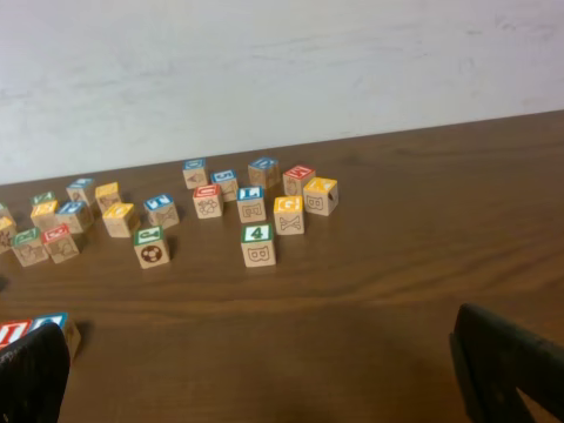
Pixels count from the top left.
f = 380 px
### I need to know whether the block seen at (259, 253) is less than 5.5 inches from the hand's fingertips.
a: No
b: Yes
a

